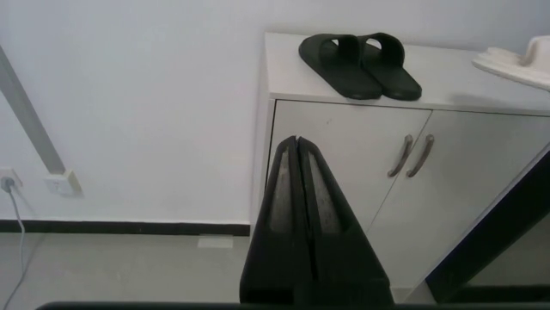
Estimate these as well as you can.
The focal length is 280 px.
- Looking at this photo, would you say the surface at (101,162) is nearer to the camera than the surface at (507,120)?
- no
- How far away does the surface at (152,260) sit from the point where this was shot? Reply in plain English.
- The camera is 973 millimeters from the surface at (152,260).
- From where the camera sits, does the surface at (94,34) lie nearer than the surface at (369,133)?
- no
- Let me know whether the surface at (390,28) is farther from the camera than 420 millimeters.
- yes
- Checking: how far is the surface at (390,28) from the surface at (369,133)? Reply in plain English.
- Straight line: 343 millimeters.
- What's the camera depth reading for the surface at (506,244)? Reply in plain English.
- I'd estimate 675 millimeters.
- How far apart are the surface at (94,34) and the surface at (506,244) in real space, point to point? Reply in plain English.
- Approximately 1089 millimeters.
